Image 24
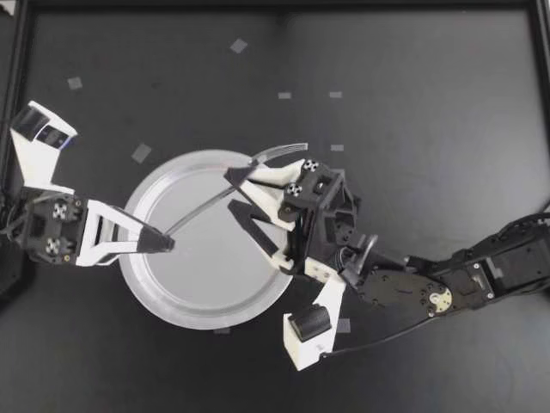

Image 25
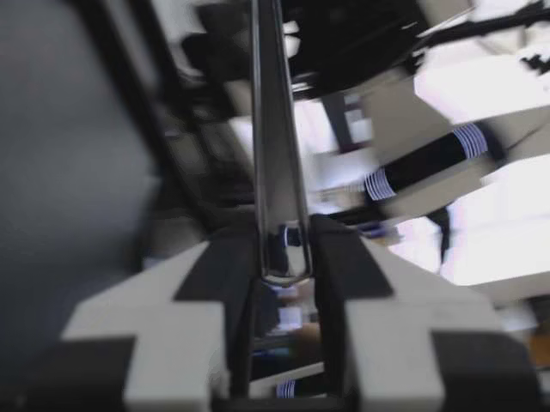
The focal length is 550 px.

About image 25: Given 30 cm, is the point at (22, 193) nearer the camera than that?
No.
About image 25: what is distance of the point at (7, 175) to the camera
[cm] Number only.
43
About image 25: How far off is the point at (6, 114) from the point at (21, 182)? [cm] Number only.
6
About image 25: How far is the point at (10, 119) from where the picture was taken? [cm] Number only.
45
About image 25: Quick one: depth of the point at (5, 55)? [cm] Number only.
45
